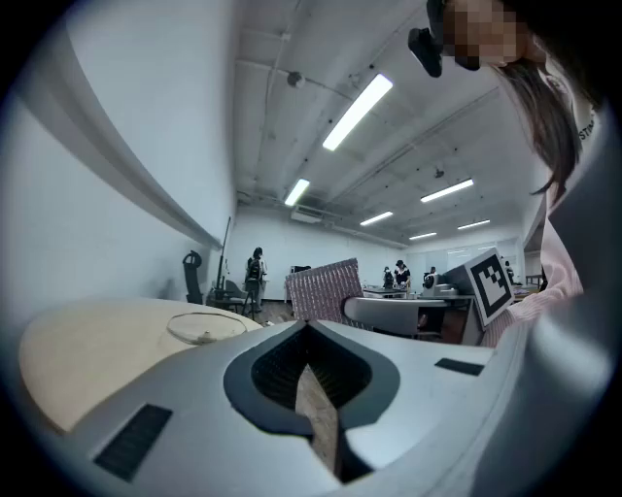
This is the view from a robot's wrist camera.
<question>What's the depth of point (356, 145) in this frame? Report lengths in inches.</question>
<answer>About 94.4 in from the camera.</answer>
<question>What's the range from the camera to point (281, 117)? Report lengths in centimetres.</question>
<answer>191.2 cm or so.</answer>
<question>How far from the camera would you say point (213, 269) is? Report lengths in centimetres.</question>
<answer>The camera is 311.7 cm from point (213, 269).</answer>
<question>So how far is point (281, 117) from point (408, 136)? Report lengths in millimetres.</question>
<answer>I'd say 2225 mm.</answer>
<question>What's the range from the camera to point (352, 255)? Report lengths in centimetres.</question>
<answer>528.9 cm from the camera.</answer>
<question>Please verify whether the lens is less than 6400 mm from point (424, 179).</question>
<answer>yep</answer>
